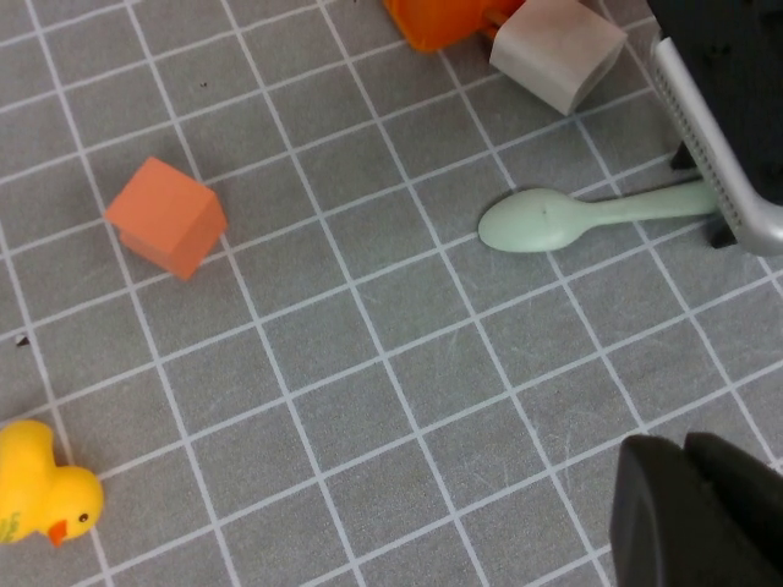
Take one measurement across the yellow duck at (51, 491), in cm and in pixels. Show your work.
Real size ≈ 4.7 cm
Opposite edges: (51, 429), (51, 543)
Apparent size = 543 − 429 = 114 px
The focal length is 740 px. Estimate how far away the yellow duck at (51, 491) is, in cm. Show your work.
Distance = focal length × real size / apparent size = 740 × 4.7 / 114 = 30.5 cm
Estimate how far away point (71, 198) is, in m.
0.382
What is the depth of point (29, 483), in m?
0.296
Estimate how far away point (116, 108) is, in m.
0.401
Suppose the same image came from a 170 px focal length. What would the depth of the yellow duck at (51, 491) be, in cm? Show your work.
Distance = focal length × real size / apparent size = 170 × 4.7 / 114 = 7.0 cm
